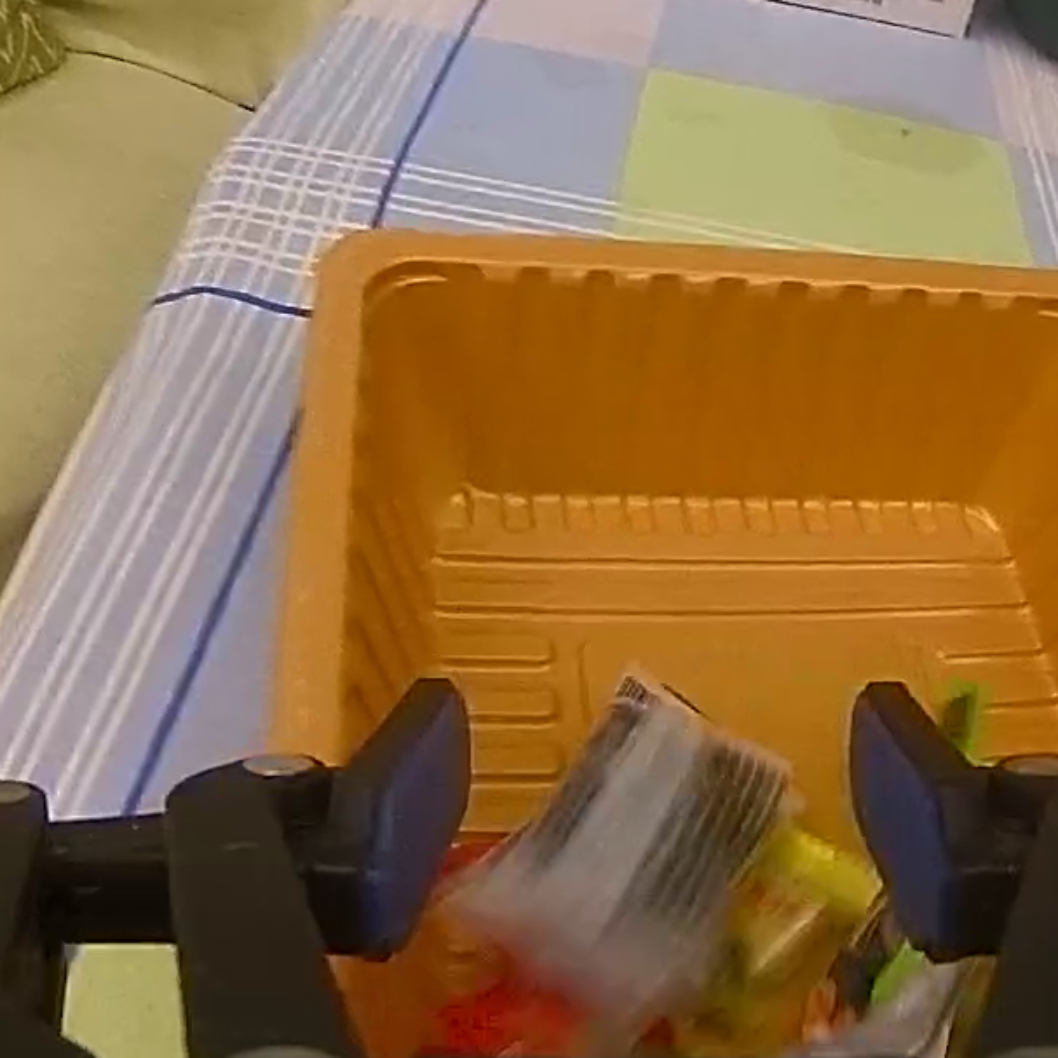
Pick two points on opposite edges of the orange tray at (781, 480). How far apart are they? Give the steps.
Physical size ≈ 12.7 cm
Opposite edges: (795, 776), (819, 255)
Size in the image = sqrt((819 - 795)^2 + (776 - 255)^2) = 522 px
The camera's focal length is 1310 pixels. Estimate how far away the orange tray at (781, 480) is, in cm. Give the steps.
Depth = focal length * physical size / size in the image = 1310 * 12.7 / 522 = 31.9 cm
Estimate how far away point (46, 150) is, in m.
0.95
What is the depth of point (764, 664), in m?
0.31
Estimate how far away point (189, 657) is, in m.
0.29
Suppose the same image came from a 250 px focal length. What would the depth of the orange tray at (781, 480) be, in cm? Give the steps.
Depth = focal length * physical size / size in the image = 250 * 12.7 / 522 = 6.1 cm
